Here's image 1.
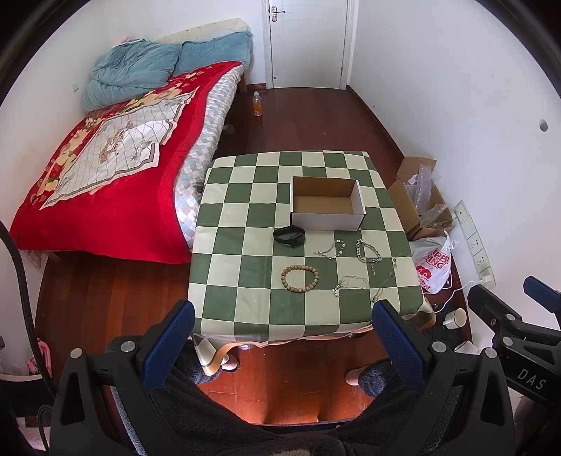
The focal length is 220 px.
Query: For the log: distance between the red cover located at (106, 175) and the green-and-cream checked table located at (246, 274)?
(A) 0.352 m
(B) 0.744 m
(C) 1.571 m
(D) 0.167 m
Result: B
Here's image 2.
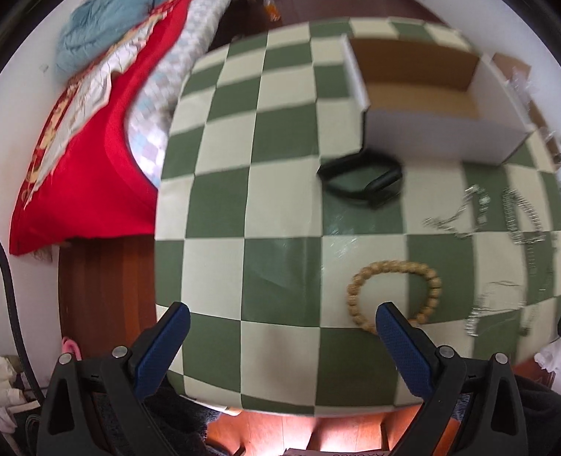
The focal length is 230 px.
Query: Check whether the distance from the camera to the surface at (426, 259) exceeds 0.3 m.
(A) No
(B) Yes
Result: A
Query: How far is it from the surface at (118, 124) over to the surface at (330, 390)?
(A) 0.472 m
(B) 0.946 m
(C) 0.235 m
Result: A
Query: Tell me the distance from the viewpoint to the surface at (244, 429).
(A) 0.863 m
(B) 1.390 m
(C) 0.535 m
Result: C
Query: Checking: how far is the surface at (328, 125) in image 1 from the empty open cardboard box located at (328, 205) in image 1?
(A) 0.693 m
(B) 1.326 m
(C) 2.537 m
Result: B
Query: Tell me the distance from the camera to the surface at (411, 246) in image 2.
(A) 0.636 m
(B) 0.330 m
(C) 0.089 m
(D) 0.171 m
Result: D
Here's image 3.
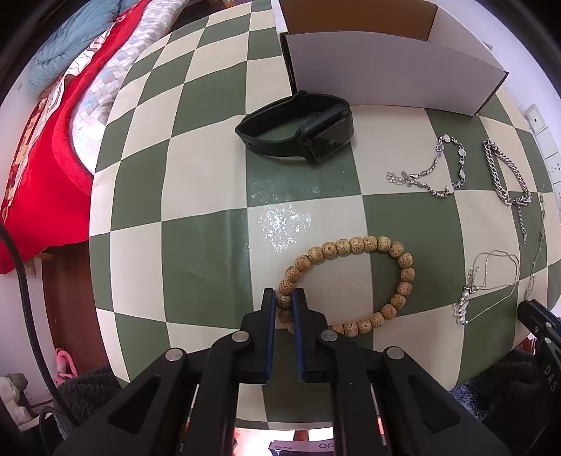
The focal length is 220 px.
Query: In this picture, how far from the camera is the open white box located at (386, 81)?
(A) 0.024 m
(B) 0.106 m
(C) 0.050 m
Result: B
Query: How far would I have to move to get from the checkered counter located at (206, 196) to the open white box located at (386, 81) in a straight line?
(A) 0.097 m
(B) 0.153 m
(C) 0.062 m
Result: B
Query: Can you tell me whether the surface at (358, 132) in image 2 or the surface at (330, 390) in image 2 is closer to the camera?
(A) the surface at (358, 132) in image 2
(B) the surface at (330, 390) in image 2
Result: B
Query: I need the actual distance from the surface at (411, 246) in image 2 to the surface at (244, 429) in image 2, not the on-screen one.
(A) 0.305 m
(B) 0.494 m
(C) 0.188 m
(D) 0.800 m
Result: D
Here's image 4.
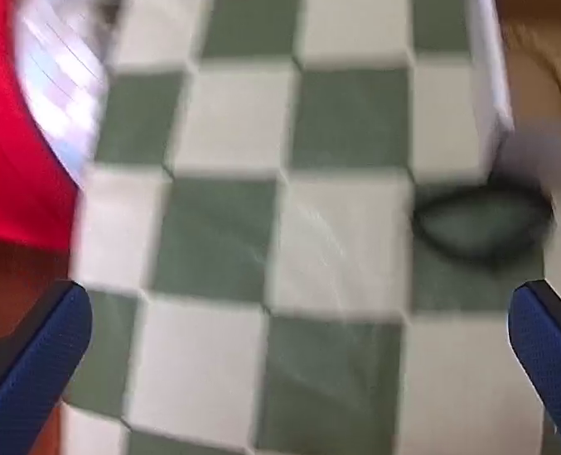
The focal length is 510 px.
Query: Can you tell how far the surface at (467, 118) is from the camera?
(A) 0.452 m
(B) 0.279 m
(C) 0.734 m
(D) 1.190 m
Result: B
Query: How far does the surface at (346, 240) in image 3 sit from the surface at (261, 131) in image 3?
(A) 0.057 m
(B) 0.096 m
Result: B
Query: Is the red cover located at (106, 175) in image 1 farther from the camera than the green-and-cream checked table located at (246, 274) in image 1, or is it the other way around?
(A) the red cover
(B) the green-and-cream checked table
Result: A
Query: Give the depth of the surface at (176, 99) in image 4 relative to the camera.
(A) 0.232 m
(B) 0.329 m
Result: B
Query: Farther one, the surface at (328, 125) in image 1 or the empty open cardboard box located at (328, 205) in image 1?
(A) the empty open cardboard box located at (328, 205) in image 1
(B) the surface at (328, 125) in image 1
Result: B
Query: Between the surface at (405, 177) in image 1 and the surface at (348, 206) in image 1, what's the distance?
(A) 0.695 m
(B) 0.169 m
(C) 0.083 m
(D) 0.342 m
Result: A
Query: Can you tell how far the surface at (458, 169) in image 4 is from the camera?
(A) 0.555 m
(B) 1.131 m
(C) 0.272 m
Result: C
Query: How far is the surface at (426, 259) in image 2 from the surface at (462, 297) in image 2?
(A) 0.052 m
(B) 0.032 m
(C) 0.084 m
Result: A
